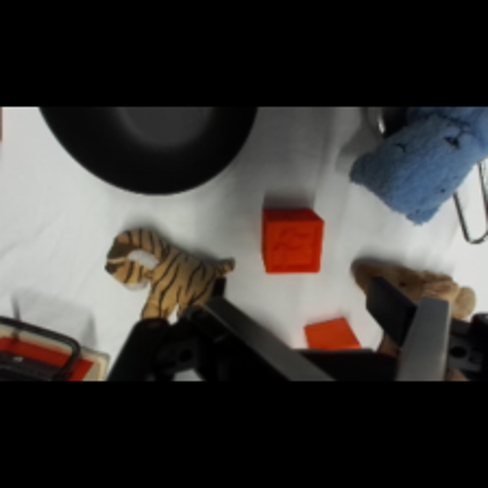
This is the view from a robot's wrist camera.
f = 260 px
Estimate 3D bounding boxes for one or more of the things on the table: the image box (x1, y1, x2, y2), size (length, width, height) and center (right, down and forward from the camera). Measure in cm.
striped tiger toy: [107, 231, 235, 320], [12.2, 7.0, 6.5], [-8.3, 3.4, 29.2] cm
orange square block: [261, 209, 325, 274], [6.1, 6.1, 4.9], [4.8, -0.6, 28.9] cm

